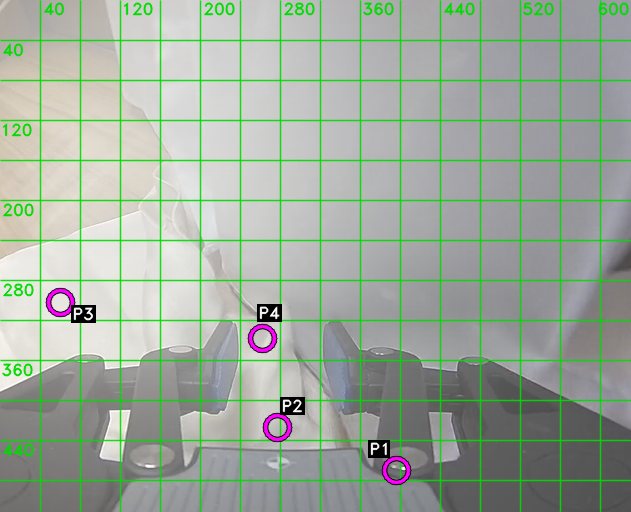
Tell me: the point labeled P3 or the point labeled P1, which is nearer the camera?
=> The point labeled P1
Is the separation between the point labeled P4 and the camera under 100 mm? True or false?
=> False
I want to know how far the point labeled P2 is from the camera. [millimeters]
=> 166 mm
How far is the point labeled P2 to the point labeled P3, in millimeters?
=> 134 mm
